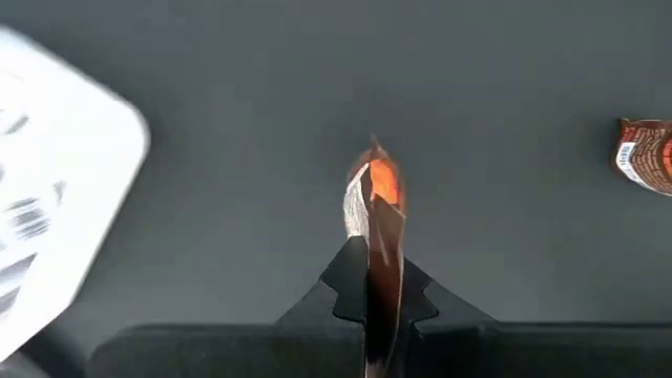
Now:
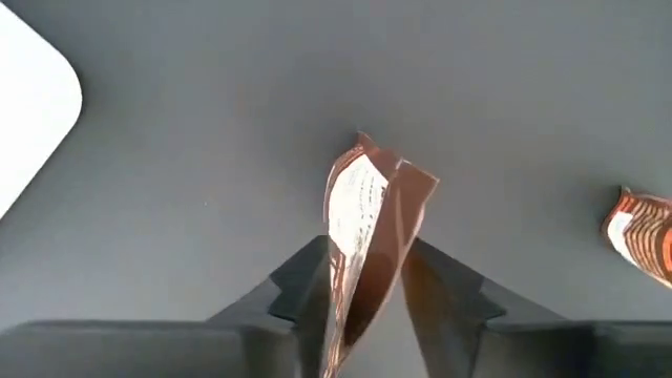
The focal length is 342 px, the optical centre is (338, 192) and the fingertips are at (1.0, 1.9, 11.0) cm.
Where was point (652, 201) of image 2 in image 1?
[649, 124]
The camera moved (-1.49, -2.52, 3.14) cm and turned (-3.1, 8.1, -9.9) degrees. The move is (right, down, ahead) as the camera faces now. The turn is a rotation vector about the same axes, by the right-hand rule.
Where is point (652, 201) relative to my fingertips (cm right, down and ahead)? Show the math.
Same point in image 1: (649, 124)
Lens distortion: small
Corrected for the turn = (649, 124) rotated by (3.1, -8.1, 9.9) degrees = (580, 158)
Parallax in x = 580 - 652 = -72 px
Pixels from centre = 580 - 338 = 242 px
Depth = (focal length * move right - pixels from centre * move ahead) / parallax = (342 * (-1.49) - 242 * 3.14) / (-72) = (-509.58 - 759.88) / (-72) = -1269.46 / (-72) = 17.6 cm
Right of the camera: about 16.4 cm
Down from the camera: about 0.5 cm
From the fingertips = (right, down, depth) - fingertips = (16.4, 0.5, 17.6) - (1.0, 1.9, 11.0) = (15.4, -1.4, 6.6) cm
Between the fingers? no
